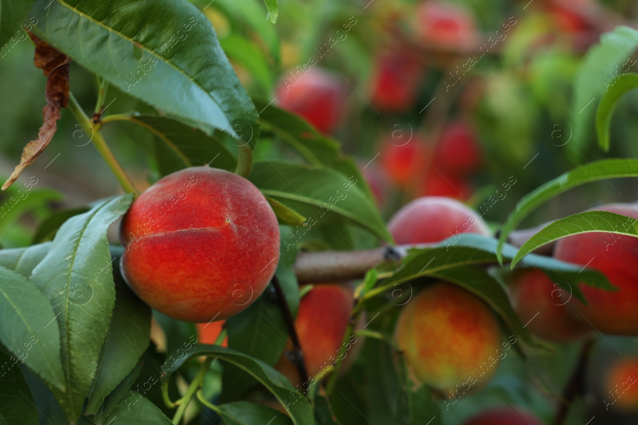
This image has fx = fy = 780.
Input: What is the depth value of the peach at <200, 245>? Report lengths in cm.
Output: 32.4cm.
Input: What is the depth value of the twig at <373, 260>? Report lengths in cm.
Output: 41.7cm.
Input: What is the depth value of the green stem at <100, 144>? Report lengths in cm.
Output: 36.2cm.
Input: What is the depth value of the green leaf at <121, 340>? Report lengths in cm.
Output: 32.7cm.
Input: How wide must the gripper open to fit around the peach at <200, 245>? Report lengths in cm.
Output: 6.9cm.
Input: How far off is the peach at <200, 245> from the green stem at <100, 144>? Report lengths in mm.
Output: 79mm.
